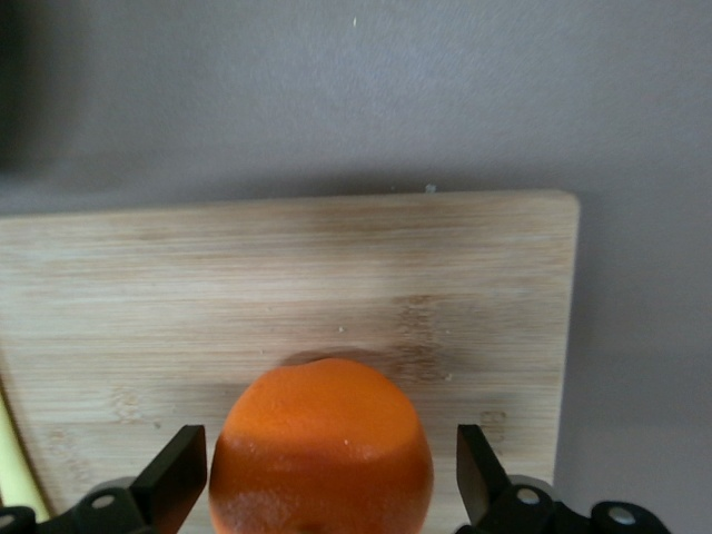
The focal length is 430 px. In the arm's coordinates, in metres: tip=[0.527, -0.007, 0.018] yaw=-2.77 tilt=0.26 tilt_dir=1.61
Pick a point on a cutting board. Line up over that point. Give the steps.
Cutting board: pixel (290, 279)
Where the gripper would land: (340, 396)
Offset right in the image ≈ -0.015 m
Offset up in the image ≈ 0.057 m
Image right, in the arm's axes = (cos(yaw), sin(yaw)) = (cos(-2.77), sin(-2.77)) = (-0.932, -0.363)
Image up, in the arm's axes = (-sin(yaw), cos(yaw)) = (0.363, -0.932)
Move = offset right · image right + offset up · image up = -0.015 · (-0.932, -0.363) + 0.057 · (0.363, -0.932) = (0.035, -0.048) m
Target = tip + move = (0.527, -0.007) + (0.035, -0.048) = (0.562, -0.055) m
Length of the move = √(0.035² + (-0.048)²) = 0.059 m
Lined up before moving (within 0.02 m)? 0.059 ≥ 0.02, so no
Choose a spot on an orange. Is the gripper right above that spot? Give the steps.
Orange: pixel (320, 451)
Where the gripper would land: (340, 396)
Offset right in the image ≈ 0.003 m
Offset up in the image ≈ 0.025 m (measured in the arm's xy plane; from this camera angle, the point appears below the landing spot)
Image right, in the arm's axes = (cos(yaw), sin(yaw)) = (cos(-2.77), sin(-2.77)) = (-0.932, -0.363)
Image up, in the arm's axes = (-sin(yaw), cos(yaw)) = (0.363, -0.932)
Move = offset right · image right + offset up · image up = 0.003 · (-0.932, -0.363) + 0.025 · (0.363, -0.932) = (0.006, -0.024) m
Target = tip + move = (0.527, -0.007) + (0.006, -0.024) = (0.533, -0.031) m
Length of the move = √(0.006² + (-0.024)²) = 0.025 m
Lined up (within 0.02 m)? 0.025 ≥ 0.02, so no
